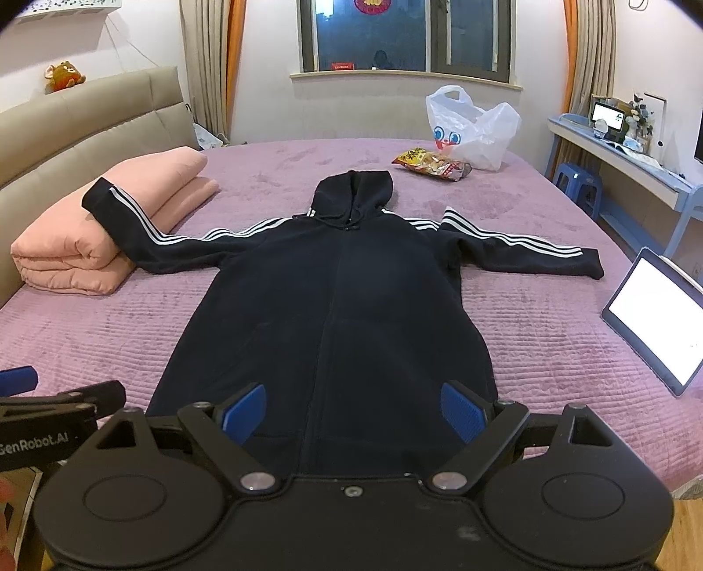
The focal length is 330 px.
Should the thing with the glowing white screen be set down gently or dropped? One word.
Gently
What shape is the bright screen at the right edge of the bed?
Rectangular
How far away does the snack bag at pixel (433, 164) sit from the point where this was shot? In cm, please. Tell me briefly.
Maybe 104.9 cm.
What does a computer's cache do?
It keeps frequently used data close at hand so it can be accessed faster.
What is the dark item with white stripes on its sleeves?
A hooded jacket
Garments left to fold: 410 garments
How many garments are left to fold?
410 garments
